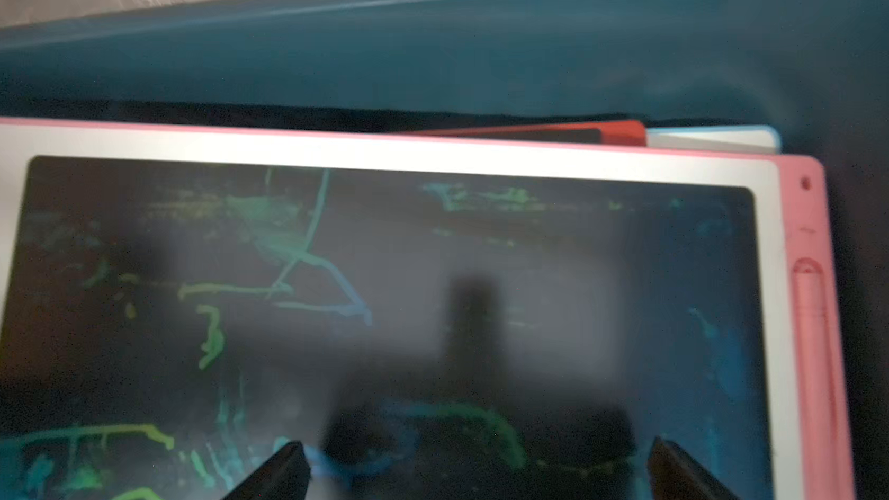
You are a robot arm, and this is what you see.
### How far is the fingertip position from the pink tablet @ <471, 313> (cm)? Just the number.
3.8

### teleop check: sideways distance from claw to the white-framed tablet @ <591, 182> (cm)? Just the number. Use signs: + is right.
3.5

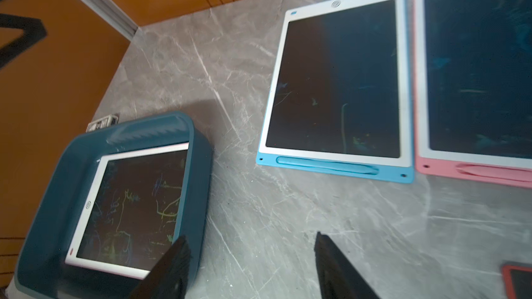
### How far is the fingertip position from the tablet @ <489, 2> (cm)? Just the number.
38.3

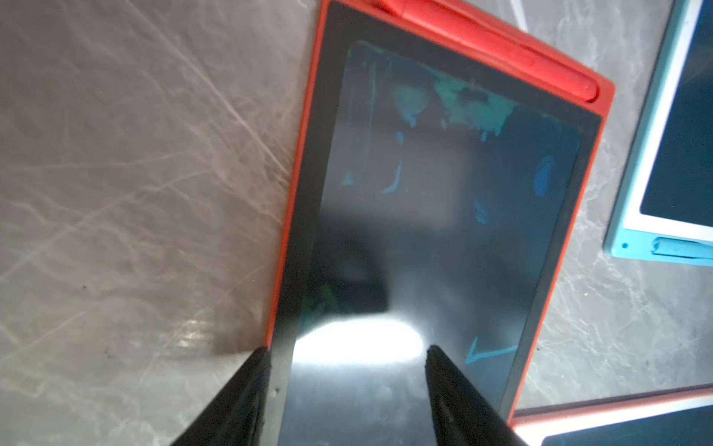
### How far is the fingertip position from the writing tablet @ <446, 146> (cm)? Just the number.
9.0

